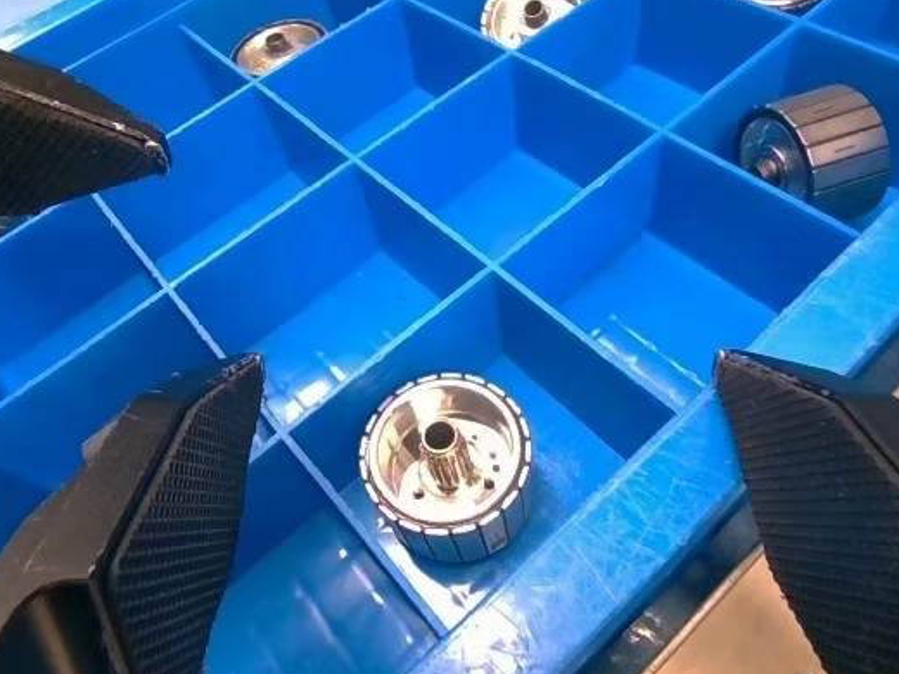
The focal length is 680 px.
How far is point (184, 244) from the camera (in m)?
0.215
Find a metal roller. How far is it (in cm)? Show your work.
Location: (445, 451)
Edge pixels: (446, 374), (446, 560)
Span in the image = 560 - 374 = 186 px
Real span ≈ 3.9 cm
Depth = focal length × real span / span in the image = 680 × 3.9 / 186 = 14.3 cm
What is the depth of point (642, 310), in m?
0.176
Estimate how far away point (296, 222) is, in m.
0.175
